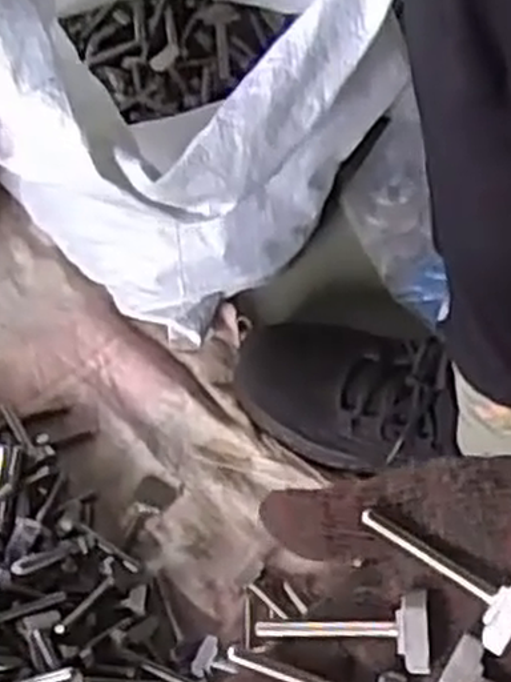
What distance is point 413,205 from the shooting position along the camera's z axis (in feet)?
2.308

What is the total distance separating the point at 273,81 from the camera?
1.646 feet

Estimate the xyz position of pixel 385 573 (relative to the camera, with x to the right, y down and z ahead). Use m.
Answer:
(0.045, 0.080, 0.334)

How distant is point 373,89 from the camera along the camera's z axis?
2.041 ft

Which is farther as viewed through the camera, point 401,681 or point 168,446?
point 168,446

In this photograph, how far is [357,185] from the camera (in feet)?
2.355

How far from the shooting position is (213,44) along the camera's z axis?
723 millimetres

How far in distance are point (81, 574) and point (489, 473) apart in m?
0.340

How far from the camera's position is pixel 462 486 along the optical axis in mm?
325

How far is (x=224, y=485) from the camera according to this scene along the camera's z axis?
635mm

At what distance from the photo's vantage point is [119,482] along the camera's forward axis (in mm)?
634

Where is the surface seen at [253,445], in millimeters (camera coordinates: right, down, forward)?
(-1, 69, 642)

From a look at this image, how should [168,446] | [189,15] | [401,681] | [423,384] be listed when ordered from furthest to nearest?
[189,15] > [168,446] > [423,384] > [401,681]

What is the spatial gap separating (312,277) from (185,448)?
15.2 cm

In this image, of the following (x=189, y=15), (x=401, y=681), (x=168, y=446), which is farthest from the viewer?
(x=189, y=15)

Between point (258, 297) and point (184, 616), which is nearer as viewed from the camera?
point (184, 616)

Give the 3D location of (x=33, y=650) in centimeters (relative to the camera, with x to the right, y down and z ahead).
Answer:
(-12.8, 17.8, 55.1)

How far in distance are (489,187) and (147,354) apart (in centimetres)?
31.4

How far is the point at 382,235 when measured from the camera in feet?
2.342

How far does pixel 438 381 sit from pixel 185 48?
32.2 centimetres

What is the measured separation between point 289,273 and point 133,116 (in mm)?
148

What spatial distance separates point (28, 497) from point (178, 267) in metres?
0.179

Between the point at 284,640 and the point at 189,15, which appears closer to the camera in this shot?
the point at 284,640
